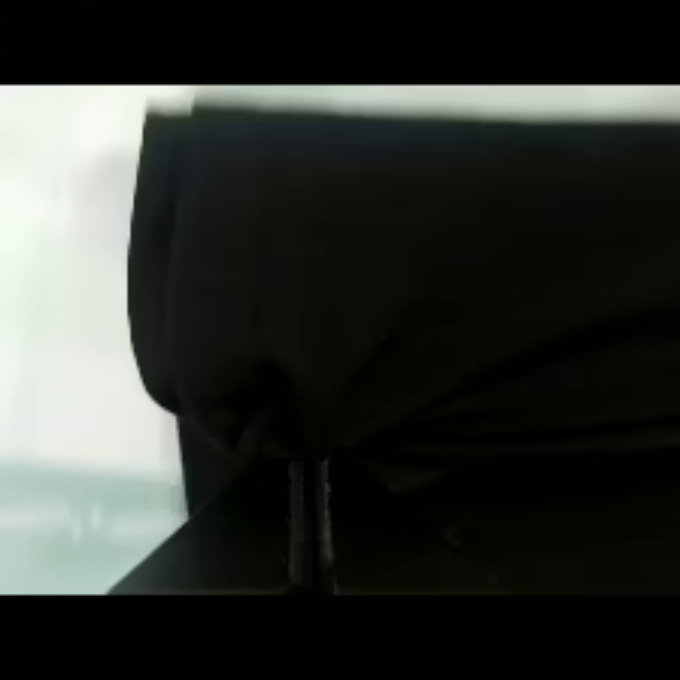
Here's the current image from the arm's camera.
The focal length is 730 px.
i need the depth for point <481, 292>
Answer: Approximately 23.0 centimeters
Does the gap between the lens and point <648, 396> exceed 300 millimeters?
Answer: Nope
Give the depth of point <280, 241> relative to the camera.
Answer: Approximately 22.5 centimeters
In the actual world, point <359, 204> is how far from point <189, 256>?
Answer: Approximately 5.5 centimeters
